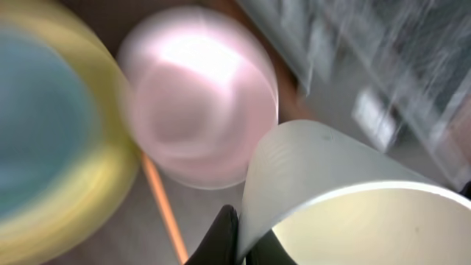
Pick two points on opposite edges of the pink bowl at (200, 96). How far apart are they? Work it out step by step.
Physical size ≈ 13.9 cm
Opposite edges: (123, 104), (277, 91)
Size in the image = √((277 - 123)² + (104 - 91)²) = 155 px
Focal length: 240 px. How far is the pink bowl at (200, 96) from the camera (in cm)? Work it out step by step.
Distance from the camera = focal length · physical size / size in the image = 240 · 13.9 / 155 = 21.5 cm
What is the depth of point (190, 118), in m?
0.230
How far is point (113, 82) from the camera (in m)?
0.205
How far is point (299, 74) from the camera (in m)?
0.246
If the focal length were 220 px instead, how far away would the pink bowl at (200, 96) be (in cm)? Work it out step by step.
Distance from the camera = focal length · physical size / size in the image = 220 · 13.9 / 155 = 19.7 cm
